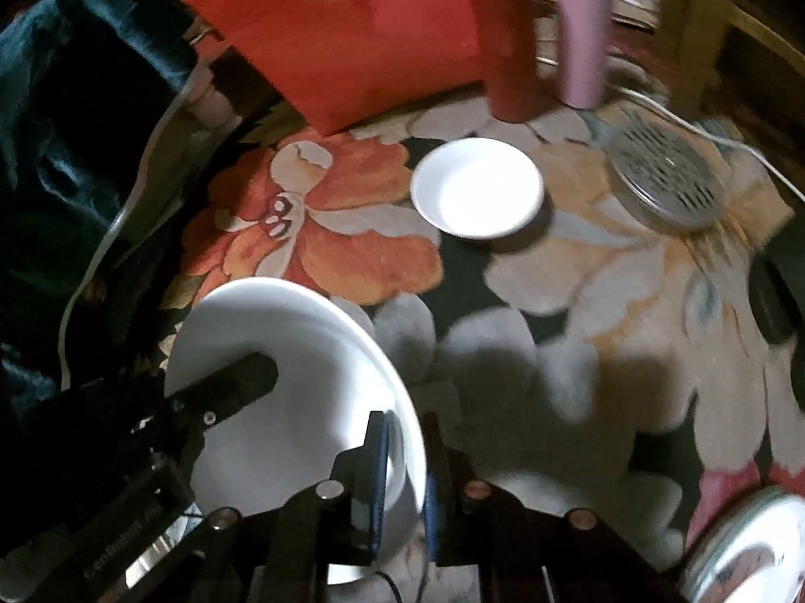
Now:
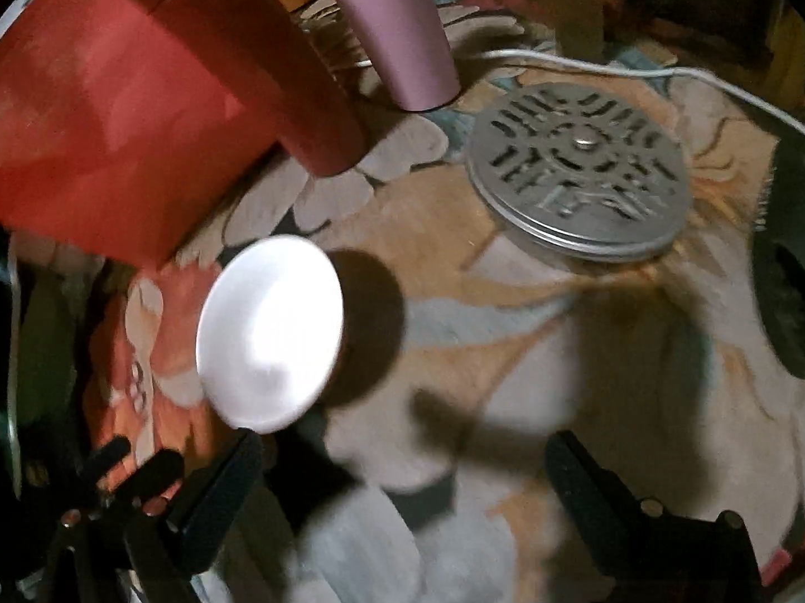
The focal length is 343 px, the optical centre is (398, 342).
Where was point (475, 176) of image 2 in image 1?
[611, 157]
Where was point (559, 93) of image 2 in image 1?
[661, 132]
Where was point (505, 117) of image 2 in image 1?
[631, 133]
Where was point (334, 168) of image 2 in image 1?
[512, 118]
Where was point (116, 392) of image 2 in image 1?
[242, 221]
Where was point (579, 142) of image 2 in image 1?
[669, 162]
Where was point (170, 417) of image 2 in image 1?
[320, 242]
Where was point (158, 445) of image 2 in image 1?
[294, 262]
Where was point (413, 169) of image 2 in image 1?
[566, 140]
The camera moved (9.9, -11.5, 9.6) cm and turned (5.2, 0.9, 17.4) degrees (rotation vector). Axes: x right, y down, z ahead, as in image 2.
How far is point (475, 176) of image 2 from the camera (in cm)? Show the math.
Same point in image 1: (611, 157)
Lens distortion: too large to triangulate
Depth by eye ~ 16.9 cm
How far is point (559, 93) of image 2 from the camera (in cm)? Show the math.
Same point in image 1: (661, 132)
Lens distortion: too large to triangulate
Depth by eye ~ 16.1 cm
